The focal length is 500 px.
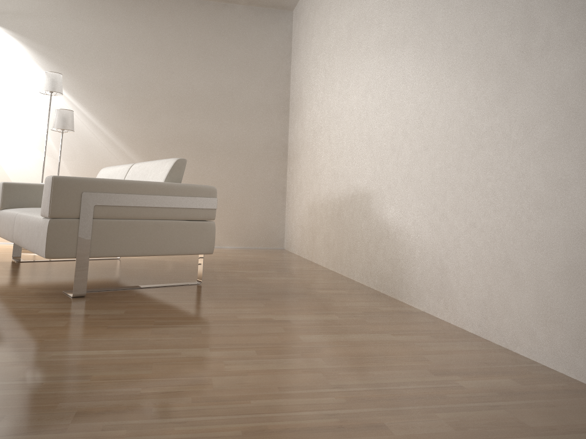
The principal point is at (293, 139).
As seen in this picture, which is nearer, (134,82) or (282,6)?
(134,82)

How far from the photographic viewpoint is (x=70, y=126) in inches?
185

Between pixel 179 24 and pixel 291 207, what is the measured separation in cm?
242

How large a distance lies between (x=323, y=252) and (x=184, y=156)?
2160mm

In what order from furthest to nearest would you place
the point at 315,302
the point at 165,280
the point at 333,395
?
the point at 165,280 → the point at 315,302 → the point at 333,395

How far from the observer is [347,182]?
362 centimetres

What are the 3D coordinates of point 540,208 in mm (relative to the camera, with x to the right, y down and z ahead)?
(814, 229, 1648)

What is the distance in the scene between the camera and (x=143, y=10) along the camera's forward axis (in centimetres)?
562

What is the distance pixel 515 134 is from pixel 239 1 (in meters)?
4.51

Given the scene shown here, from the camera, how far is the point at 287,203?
5.62m

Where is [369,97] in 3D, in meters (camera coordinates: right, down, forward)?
(0.50, -0.27, 3.27)

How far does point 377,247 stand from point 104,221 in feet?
5.05

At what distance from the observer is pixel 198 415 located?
1.11 meters

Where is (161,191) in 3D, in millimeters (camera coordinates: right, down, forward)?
(-709, 280, 2706)

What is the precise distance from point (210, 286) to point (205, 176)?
2.75m

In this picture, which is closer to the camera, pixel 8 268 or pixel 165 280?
pixel 165 280

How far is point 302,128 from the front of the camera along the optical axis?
513 centimetres

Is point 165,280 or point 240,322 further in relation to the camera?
point 165,280

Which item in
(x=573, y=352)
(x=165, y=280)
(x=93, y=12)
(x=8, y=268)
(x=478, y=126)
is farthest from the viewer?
(x=93, y=12)

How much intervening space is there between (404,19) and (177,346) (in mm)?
2048

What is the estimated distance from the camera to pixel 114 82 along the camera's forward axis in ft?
17.9

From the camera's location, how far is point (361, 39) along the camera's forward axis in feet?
11.5

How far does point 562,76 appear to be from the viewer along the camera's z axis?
5.21ft
